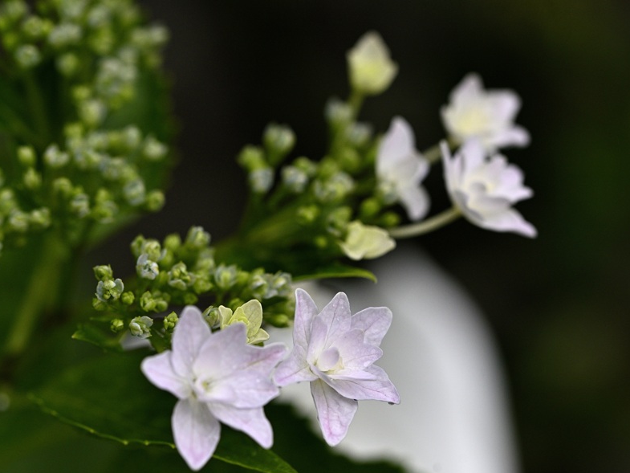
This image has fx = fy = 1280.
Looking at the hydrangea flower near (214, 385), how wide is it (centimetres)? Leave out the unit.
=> 3.6
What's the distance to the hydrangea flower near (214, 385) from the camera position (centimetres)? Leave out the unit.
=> 30.3
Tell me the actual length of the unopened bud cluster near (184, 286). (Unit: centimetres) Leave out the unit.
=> 5.2
